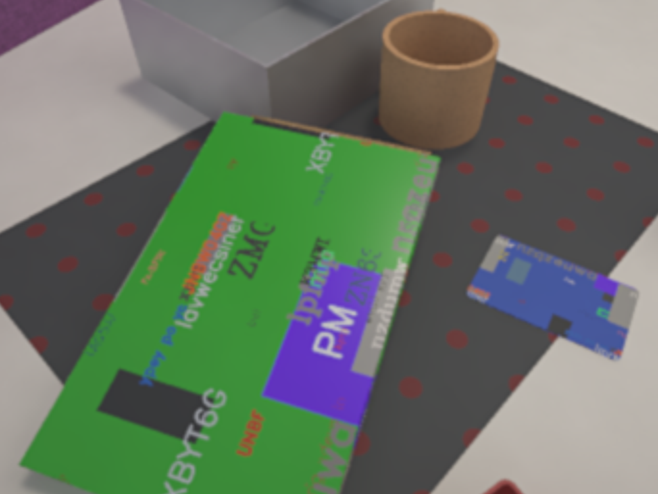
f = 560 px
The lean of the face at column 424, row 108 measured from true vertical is 1°.
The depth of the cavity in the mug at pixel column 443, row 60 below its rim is 2.5in.
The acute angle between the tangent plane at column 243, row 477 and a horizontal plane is 11°.
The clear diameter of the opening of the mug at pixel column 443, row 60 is 2.8in.
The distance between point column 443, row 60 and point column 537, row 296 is 8.2in.
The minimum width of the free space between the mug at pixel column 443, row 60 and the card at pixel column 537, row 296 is 3.5in.
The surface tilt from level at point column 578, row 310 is 0°.
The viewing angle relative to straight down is 41°.
